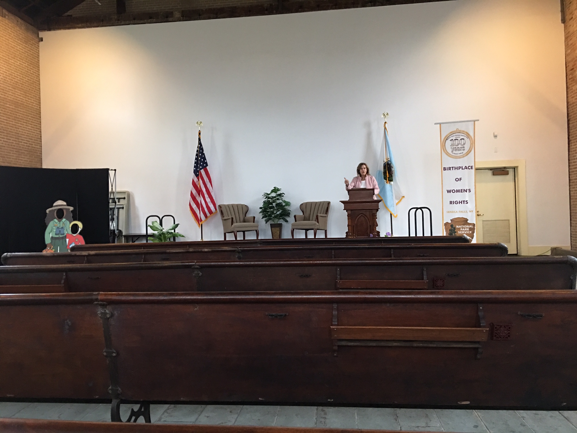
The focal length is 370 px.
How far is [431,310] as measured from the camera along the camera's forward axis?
1.41m

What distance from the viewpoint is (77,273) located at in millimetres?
2547

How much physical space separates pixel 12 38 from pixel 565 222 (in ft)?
37.2

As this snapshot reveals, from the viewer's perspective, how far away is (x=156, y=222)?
717 cm

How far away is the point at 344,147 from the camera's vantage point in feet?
24.5

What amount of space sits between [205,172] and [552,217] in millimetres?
6751

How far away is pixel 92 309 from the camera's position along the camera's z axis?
149 centimetres

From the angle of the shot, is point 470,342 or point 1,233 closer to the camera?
point 470,342

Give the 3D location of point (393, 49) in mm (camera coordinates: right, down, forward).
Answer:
(2109, -3334, 7352)

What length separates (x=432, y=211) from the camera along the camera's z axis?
7219 millimetres

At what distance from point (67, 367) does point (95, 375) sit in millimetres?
116

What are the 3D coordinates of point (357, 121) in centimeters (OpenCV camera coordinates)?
(140, -191, 743)

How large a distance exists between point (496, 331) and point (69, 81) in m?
9.37

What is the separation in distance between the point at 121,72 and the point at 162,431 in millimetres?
8692

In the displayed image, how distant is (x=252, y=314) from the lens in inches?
56.6

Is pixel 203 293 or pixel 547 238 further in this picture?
pixel 547 238

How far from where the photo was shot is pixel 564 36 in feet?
22.6

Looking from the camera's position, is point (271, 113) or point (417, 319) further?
point (271, 113)

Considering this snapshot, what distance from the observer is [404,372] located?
4.61 ft

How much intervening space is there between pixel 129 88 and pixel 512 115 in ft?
25.6

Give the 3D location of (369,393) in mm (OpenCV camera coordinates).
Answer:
(311, 679, 1415)
